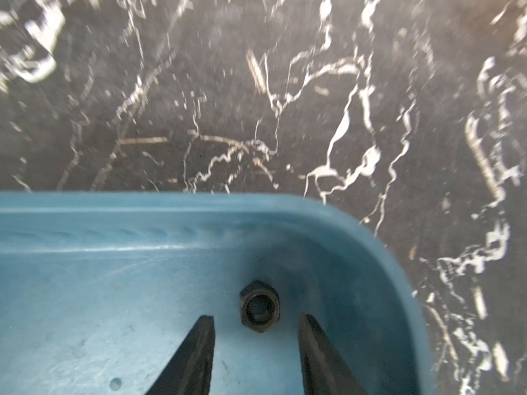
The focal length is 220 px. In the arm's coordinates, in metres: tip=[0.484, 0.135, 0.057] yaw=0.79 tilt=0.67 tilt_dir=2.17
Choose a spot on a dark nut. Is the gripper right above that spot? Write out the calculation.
Dark nut: at (259, 297)
Going straight down, the gripper lands at: (251, 309)
Error right in the image ≈ 0.004 m
Error up in the image ≈ 0.006 m
Image right, in the arm's axes = (cos(yaw), sin(yaw)) = (cos(0.79), sin(0.79)) = (0.704, 0.710)
Image up, in the arm's axes = (-sin(yaw), cos(yaw)) = (-0.710, 0.704)
Move = error right · image right + error up · image up = 0.004 · (0.704, 0.710) + 0.006 · (-0.710, 0.704) = (-0.001, 0.007) m
New position = tip + move = (0.484, 0.135) + (-0.001, 0.007) = (0.483, 0.142) m
Distance to move = √((-0.001)² + 0.007²) = 0.007 m
Lined up (within 0.02 m)? 0.007 < 0.02, so yes
